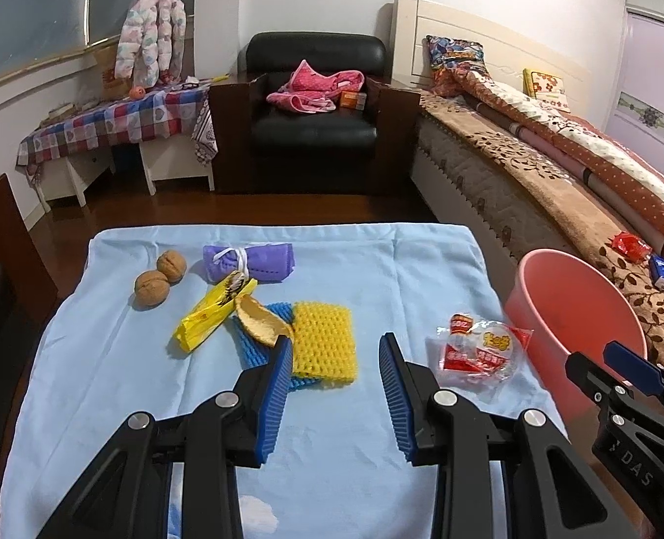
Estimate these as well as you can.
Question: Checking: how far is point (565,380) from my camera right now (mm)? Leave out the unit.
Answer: 217

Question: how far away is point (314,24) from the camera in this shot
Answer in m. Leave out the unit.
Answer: 1.396

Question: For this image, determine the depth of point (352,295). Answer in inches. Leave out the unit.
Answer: 12.4

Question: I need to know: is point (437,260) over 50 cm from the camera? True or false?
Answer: false

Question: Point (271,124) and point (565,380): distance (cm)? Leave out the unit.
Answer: 132.9

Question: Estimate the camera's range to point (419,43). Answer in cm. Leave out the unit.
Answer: 139.9

